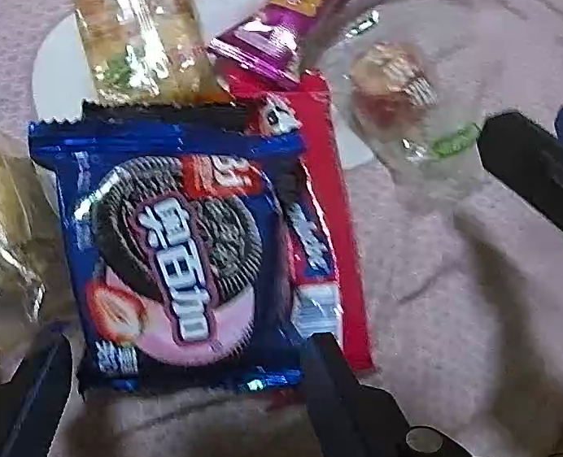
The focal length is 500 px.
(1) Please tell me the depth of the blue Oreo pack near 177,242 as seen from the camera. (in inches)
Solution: The camera is 5 in from the blue Oreo pack near 177,242.
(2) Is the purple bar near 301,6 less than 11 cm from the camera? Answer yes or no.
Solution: no
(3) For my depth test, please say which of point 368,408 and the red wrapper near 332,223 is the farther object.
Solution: Farther: the red wrapper near 332,223
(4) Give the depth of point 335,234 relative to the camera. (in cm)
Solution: Around 15 cm.
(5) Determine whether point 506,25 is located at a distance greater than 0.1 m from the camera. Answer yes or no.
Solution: yes
